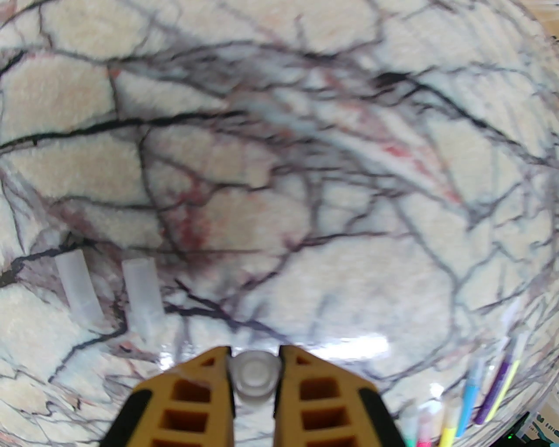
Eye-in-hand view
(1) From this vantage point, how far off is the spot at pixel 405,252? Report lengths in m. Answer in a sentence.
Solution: Relative to the camera, the spot at pixel 405,252 sits at a depth of 0.141 meters.
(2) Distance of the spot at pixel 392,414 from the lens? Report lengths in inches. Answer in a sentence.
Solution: The spot at pixel 392,414 sits 6.1 inches from the camera.
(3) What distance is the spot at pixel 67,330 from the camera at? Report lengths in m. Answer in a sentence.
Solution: The estimated depth of the spot at pixel 67,330 from the camera is 0.125 meters.
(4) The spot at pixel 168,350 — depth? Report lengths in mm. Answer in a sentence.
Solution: Measured from the camera, the spot at pixel 168,350 is 132 millimeters away.
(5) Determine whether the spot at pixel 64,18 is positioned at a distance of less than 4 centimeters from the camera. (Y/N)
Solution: N.
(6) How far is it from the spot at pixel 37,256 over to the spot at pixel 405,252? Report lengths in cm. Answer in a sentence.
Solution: Measured point to point, the spot at pixel 37,256 and the spot at pixel 405,252 are 19.8 centimeters apart.
